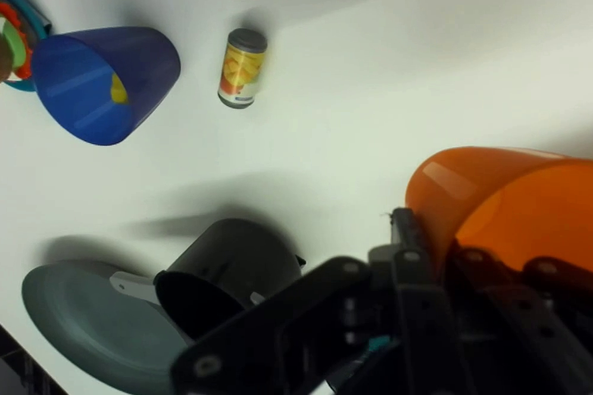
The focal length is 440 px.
A gripper closing on the small can at (247, 41) needs an opening of about 0.025m.
From one end to the other, the small can at (247, 41) is roughly 0.056m.
The orange cup at (528, 203) is at a depth of 0.192m.
